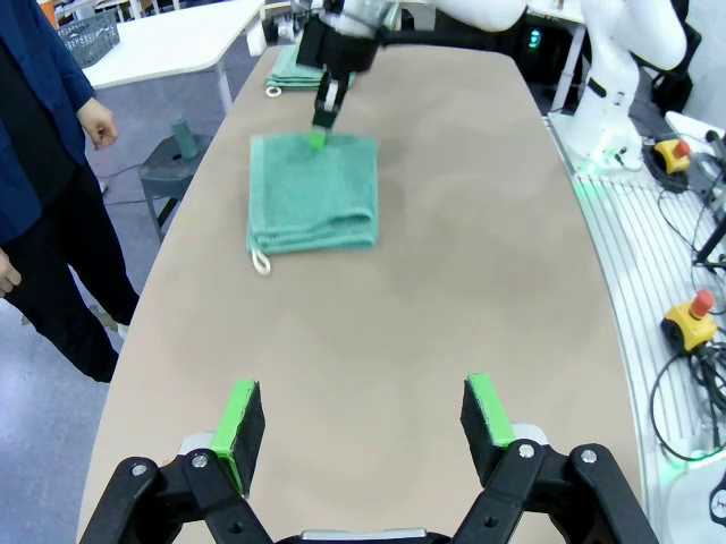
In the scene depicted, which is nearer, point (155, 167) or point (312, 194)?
point (312, 194)

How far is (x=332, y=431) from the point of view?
0.39 metres

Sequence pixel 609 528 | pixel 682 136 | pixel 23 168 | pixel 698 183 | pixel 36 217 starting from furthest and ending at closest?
pixel 682 136, pixel 698 183, pixel 36 217, pixel 23 168, pixel 609 528

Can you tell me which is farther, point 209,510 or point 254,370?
point 254,370

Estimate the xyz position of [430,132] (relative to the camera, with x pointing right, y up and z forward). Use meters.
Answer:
(0.116, 0.250, 0.657)

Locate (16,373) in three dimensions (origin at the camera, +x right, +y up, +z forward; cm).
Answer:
(-150.7, -40.7, 130.9)

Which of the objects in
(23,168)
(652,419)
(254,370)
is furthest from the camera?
(23,168)

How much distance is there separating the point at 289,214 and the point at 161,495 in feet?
1.49

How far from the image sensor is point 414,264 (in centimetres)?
49.8

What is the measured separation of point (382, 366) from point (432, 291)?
11.1 cm

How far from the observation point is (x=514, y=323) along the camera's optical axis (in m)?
0.45

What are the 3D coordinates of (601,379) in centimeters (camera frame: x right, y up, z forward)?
(27.3, -11.2, 40.4)

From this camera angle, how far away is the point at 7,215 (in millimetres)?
566

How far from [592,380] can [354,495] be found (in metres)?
0.29

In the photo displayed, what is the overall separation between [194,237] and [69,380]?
4.249ft

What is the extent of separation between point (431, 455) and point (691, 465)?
0.45 m

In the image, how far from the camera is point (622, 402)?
0.39 meters

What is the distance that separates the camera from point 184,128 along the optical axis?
4.202ft

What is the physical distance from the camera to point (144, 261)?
163.9 cm

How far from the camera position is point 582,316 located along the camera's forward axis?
17.75 inches

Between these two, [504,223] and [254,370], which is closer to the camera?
[254,370]

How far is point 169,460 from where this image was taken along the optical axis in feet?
1.19

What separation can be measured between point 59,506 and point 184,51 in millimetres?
1562
